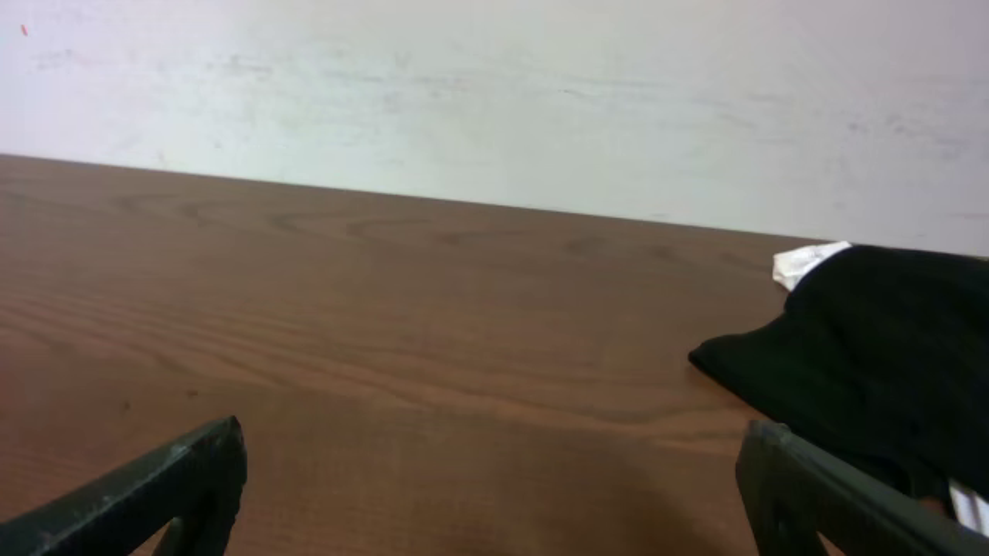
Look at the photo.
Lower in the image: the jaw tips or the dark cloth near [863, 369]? the jaw tips
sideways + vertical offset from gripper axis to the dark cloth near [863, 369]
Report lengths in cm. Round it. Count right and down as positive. [26, 13]
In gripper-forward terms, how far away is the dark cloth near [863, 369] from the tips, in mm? 222
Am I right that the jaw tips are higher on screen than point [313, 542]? yes
